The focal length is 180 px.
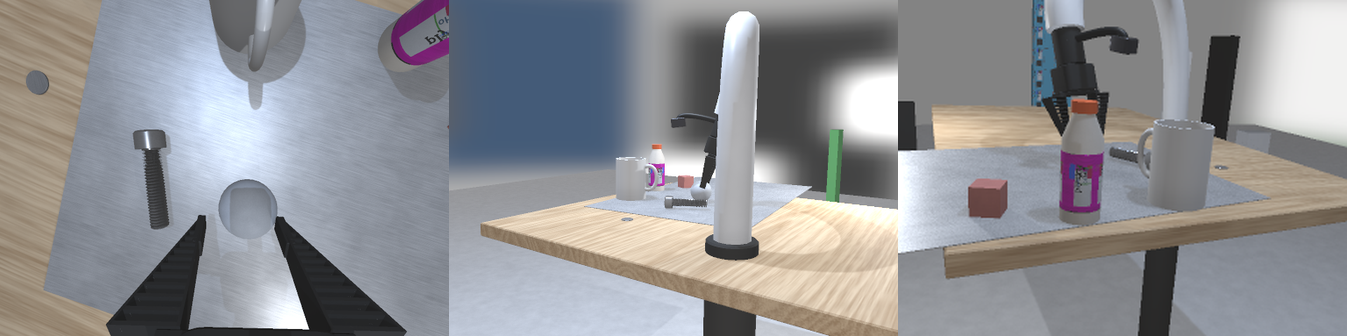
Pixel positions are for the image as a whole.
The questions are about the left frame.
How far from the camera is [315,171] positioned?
0.19 metres

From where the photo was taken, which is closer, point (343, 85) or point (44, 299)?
point (343, 85)

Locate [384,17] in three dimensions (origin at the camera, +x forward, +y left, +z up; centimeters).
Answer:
(17.0, -15.5, 14.6)

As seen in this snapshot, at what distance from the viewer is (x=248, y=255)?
20.8cm

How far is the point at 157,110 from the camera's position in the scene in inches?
7.62

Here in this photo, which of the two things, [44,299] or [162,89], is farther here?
[44,299]

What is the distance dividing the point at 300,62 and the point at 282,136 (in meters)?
0.08

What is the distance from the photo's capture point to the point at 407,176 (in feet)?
0.61

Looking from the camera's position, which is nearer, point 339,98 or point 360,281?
point 339,98

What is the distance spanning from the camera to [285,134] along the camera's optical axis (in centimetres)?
18.9

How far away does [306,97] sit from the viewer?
183 millimetres

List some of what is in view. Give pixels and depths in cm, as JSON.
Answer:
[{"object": "ball", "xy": [248, 209], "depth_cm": 14.4}, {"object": "coin", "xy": [37, 82], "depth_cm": 19.7}, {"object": "bolt", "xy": [153, 174], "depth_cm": 18.0}]

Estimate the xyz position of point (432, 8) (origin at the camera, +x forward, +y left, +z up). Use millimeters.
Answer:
(125, -149, 114)

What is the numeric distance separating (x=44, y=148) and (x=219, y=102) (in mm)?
215

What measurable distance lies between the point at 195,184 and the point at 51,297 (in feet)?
0.82

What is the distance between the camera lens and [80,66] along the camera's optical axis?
0.637 feet

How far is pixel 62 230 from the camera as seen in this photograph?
0.22 m

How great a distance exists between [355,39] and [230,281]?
0.971 ft
